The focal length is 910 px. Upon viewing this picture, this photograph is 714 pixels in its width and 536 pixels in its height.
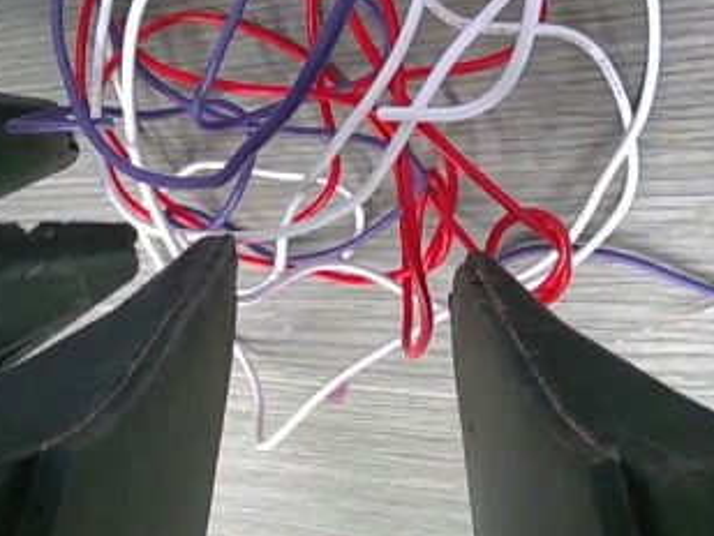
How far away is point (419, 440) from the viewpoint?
235 millimetres

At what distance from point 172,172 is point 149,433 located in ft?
0.39

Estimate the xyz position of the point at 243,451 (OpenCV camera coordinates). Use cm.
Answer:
(-3.2, 5.2, 26.7)

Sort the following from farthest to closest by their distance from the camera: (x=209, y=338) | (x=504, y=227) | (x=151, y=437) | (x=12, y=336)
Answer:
(x=504, y=227), (x=12, y=336), (x=209, y=338), (x=151, y=437)

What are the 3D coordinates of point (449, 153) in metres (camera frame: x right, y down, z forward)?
(0.017, -0.021, 0.165)

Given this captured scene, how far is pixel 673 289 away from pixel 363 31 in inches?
3.10

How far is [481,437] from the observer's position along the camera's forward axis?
11.8 centimetres

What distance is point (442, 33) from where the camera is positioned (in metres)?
0.16

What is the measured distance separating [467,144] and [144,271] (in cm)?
9.7

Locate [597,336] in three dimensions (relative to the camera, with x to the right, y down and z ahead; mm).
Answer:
(50, 14, 192)

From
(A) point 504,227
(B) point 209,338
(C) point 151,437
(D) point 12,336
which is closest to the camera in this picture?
(C) point 151,437

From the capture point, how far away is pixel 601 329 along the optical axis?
0.624 feet

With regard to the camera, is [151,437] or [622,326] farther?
[622,326]

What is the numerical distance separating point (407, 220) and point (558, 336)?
73 millimetres

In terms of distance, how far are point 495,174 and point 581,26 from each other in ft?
0.12

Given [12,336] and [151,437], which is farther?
[12,336]

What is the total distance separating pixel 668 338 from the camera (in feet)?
0.61

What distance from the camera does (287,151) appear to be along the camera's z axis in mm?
187

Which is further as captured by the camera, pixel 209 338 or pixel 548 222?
pixel 548 222

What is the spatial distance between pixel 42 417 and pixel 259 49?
0.11 metres

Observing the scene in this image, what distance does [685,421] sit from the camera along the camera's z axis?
80mm

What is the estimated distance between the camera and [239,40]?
0.17 meters

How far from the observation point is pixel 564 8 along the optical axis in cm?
14.8
